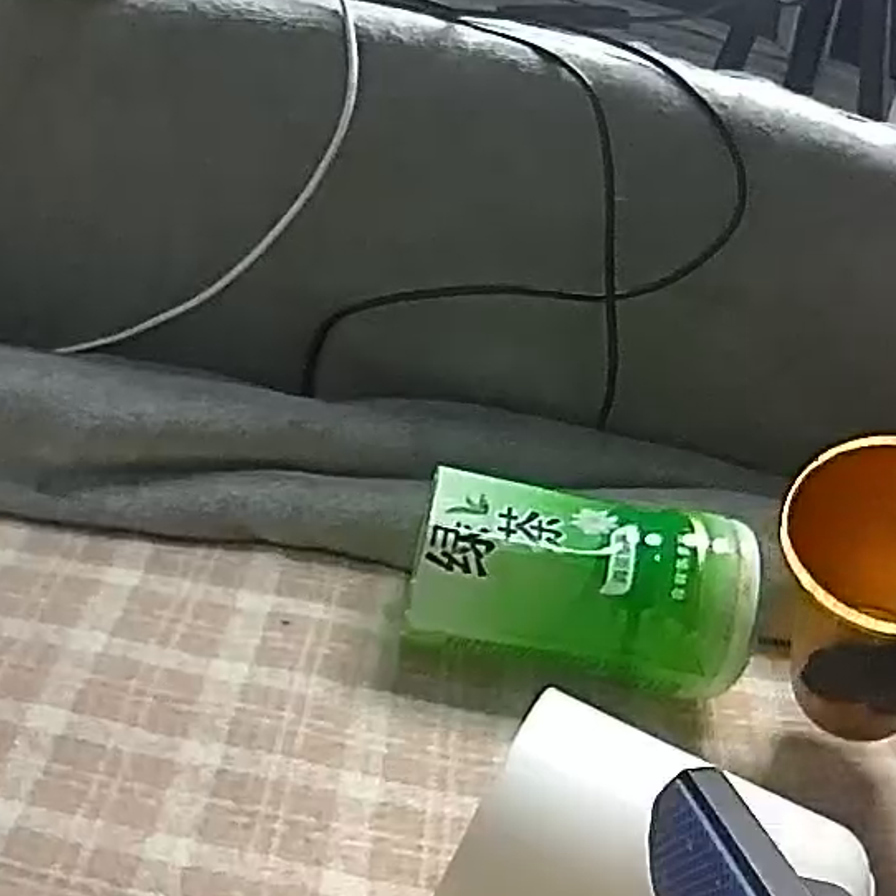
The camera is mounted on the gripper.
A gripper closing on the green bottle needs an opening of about 0.06 m.
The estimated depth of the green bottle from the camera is 0.31 m.
